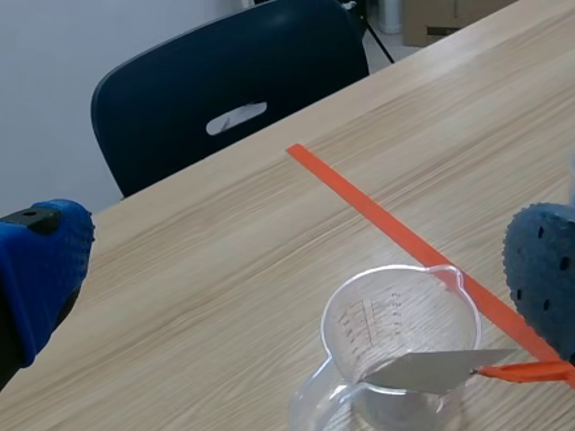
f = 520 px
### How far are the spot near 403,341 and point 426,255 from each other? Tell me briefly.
Estimated: 11.1 cm.

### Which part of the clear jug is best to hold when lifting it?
its side handle

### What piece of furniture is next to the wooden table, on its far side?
A dark chair is next to the table.

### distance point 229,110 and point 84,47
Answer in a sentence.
That's roughly 66.3 cm.

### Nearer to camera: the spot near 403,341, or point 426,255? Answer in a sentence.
That's the spot near 403,341.

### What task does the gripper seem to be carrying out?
It seems to be moving a flat grey tool with an orange handle over a clear container.

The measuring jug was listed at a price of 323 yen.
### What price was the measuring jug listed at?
The measuring jug was listed at 323 yen.

